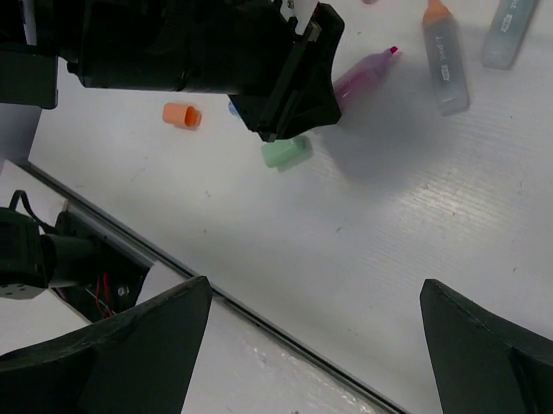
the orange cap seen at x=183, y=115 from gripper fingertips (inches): 14
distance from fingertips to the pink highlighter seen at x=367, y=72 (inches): 10
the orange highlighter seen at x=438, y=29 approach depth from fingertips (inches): 10
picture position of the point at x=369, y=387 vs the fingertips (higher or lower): lower
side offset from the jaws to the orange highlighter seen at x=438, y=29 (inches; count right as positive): 4
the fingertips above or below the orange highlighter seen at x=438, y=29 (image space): below
